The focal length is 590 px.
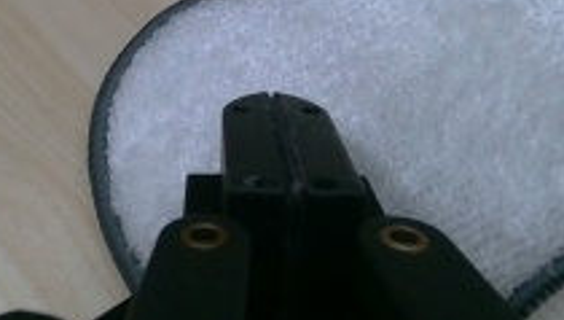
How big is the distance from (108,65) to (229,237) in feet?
0.29

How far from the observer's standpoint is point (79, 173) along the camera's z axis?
0.13 m

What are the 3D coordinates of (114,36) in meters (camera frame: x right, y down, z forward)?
(-0.044, -0.032, 0.148)

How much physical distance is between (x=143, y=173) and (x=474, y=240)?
0.06 meters

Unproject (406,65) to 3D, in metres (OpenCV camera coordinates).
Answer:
(0.027, -0.021, 0.129)

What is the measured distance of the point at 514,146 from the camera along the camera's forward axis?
13.6 centimetres

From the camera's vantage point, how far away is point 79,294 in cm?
12.4

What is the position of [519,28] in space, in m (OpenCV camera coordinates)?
(0.056, -0.032, 0.145)

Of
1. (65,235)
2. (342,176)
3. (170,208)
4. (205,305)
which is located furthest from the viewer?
(65,235)

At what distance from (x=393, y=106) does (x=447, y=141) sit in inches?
0.48

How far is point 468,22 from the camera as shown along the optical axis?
0.14m

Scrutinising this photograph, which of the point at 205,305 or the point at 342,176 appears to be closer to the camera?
the point at 205,305

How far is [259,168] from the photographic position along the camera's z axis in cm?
8.2

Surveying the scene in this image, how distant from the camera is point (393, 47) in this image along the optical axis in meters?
0.14

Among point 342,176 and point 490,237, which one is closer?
point 342,176

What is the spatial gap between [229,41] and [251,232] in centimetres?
6.8

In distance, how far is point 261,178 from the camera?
3.13 inches

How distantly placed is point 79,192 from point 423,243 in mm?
87

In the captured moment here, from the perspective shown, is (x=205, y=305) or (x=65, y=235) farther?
(x=65, y=235)

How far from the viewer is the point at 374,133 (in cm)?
11.9

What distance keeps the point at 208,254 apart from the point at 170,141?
55 mm

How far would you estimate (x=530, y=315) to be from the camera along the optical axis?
11.0 cm

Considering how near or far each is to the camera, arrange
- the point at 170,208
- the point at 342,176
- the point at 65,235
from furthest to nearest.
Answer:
the point at 65,235, the point at 170,208, the point at 342,176
